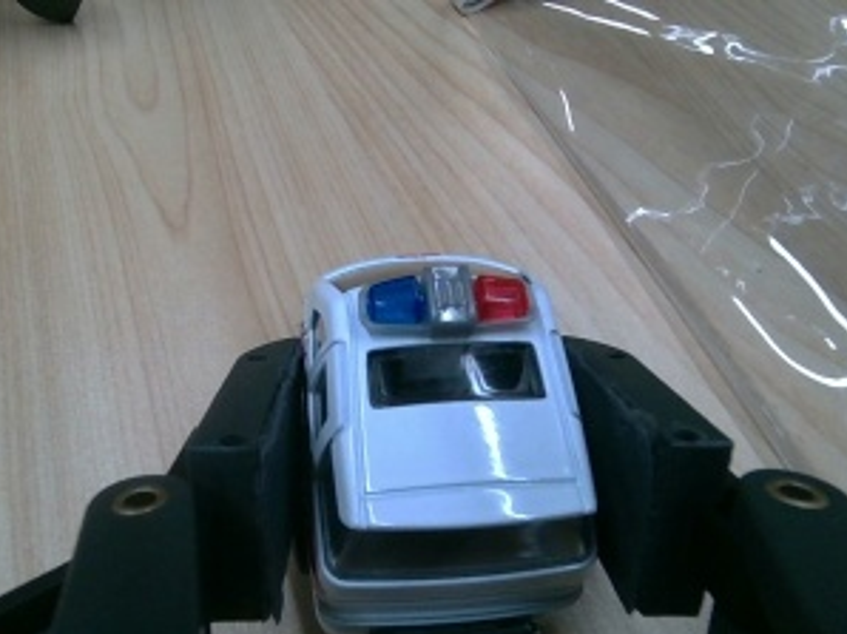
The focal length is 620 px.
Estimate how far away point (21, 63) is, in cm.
18.8
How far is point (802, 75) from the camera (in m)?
0.170
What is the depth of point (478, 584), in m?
0.073
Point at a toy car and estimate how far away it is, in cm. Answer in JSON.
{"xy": [453, 490], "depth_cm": 7.2}
